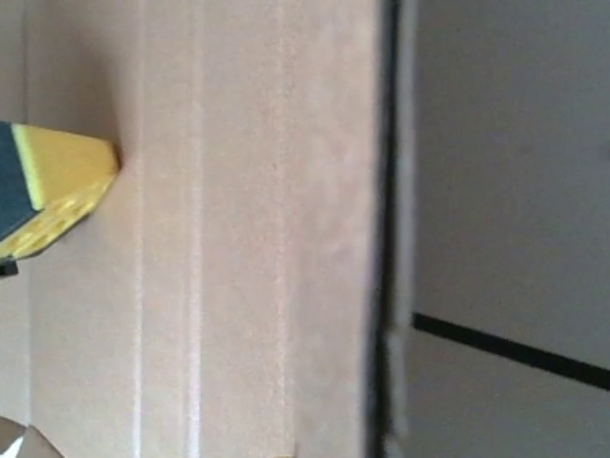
- Which one is closer up, the point at (502, 193) or the point at (282, 374)?
- the point at (502, 193)
- Guess how far the point at (531, 384) is from the lens.
- 12.6 cm
- Camera-wise, the paper box at pixel (225, 183) or the point at (403, 434), which is closer?
- the point at (403, 434)
- I'd like the distance from the camera to the point at (546, 332).
- 12.3 cm
- distance from camera to the point at (597, 377)?
- 11.6 cm
- Camera distance of the point at (499, 309)?
- 13.1 cm
